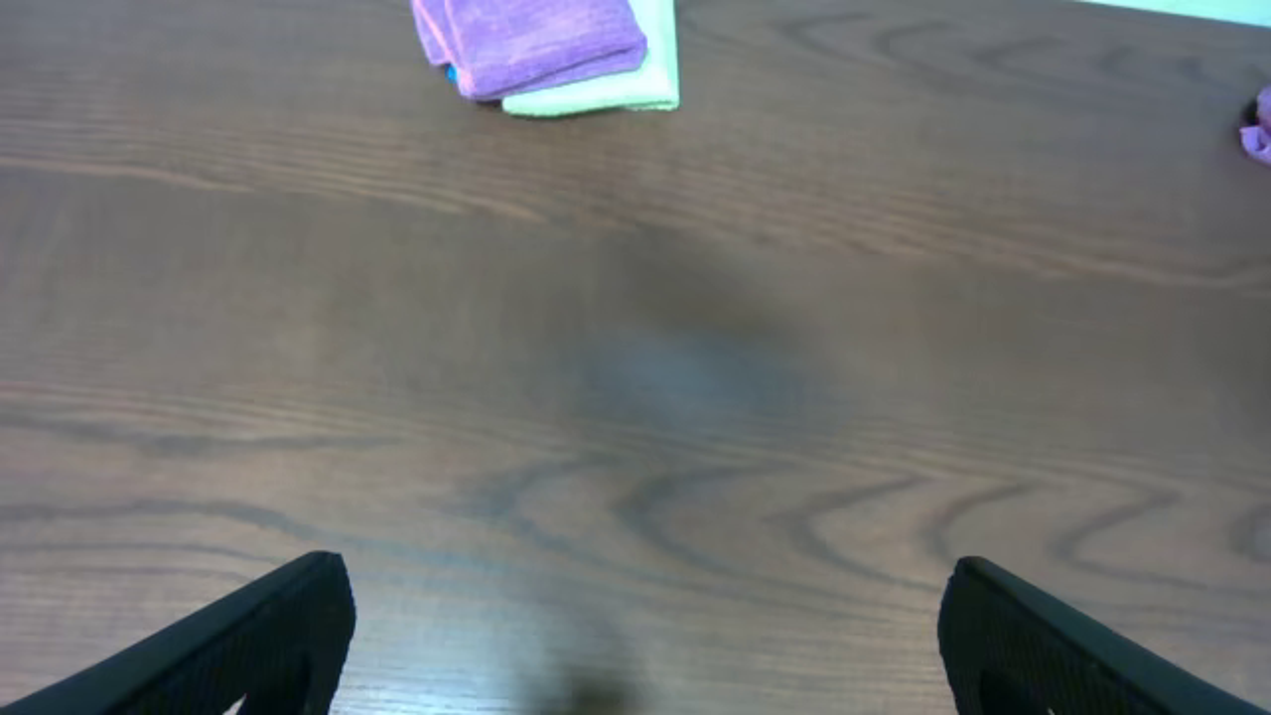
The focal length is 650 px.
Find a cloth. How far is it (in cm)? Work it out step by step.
Position in the image: (523, 46)
Edge pixels: (425, 50), (644, 50)
Apparent size = 644 - 425 = 219 px
Physical size ≈ 17.1 cm
Distance = focal length · physical size / apparent size = 650 · 17.1 / 219 = 50.8 cm
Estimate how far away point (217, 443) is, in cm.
41.1
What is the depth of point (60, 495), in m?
0.390
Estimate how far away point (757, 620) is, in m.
0.405
